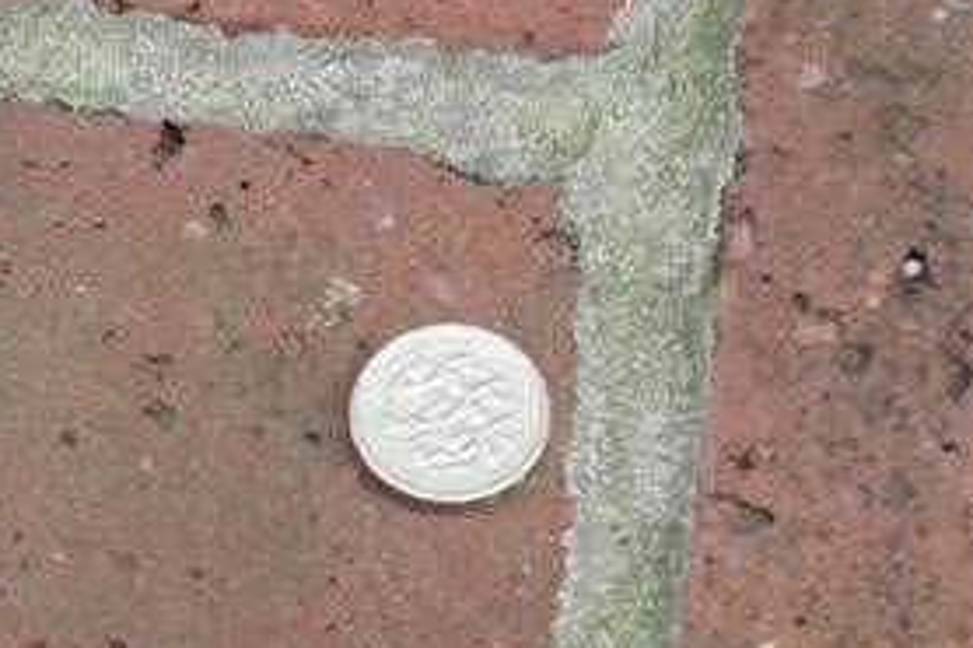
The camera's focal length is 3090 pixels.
The estimated width of the coin at column 449, row 415 is 24mm.
Seen from the camera, the coin at column 449, row 415 lies at a depth of 365mm.
